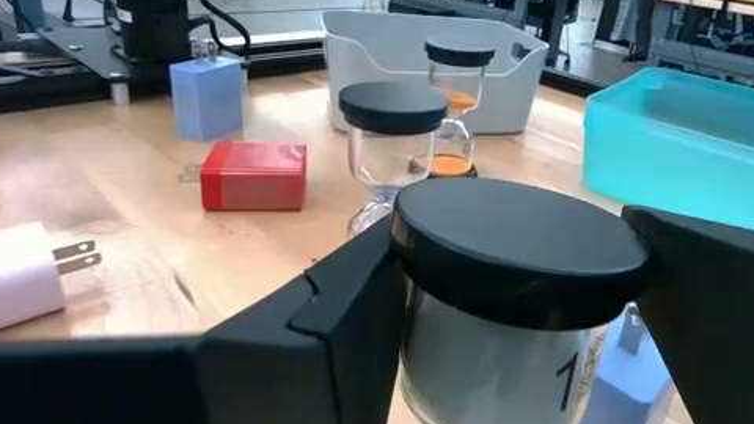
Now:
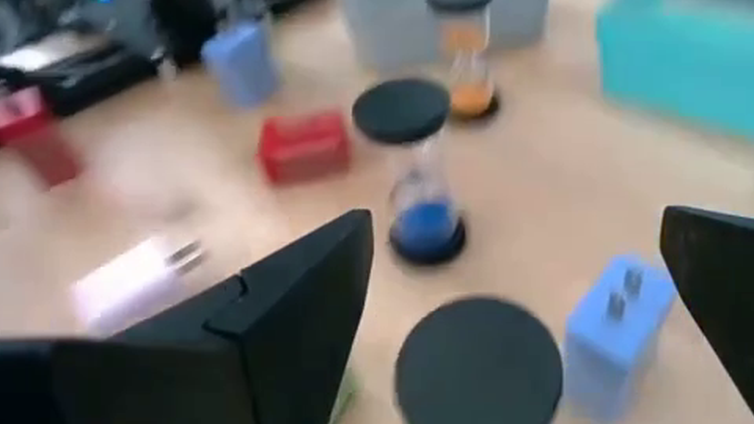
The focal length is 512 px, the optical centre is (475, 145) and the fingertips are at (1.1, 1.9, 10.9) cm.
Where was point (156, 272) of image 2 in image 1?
[28, 265]
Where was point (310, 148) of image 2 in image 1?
[265, 170]
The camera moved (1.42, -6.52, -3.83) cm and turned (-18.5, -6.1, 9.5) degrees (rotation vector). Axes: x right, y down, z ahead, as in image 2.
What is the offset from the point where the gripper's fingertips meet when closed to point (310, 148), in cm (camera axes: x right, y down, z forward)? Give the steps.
Match in image 1: (265, 170)
Lens distortion: small
With the camera's turn undone = (265, 170) rotated by (18.5, 6.1, -9.5) degrees = (315, 34)
Disparity in y = 34 - 148 = -114 px
Pixels from centre = 34 - 145 = -111 px
Depth = (focal length * move down - pixels from centre * move ahead) / disparity = (512 * (-6.52) - (-111) * (-3.83)) / (-114) = (-3338.24 - 425.13) / (-114) = -3763.37 / (-114) = 33.0 cm
Right of the camera = (x - centre x) * depth / focal length = (310 - 475) * 33.0 / 512 = -10.6 cm
Down from the camera = (y - centre y) * depth / focal length = (148 - 145) * 33.0 / 512 = 0.2 cm
From the fingertips = (right, down, depth) - fingertips = (-10.6, 0.2, 33.0) - (1.1, 1.9, 10.9) = (-11.7, -1.7, 22.1) cm
Between the fingers? no
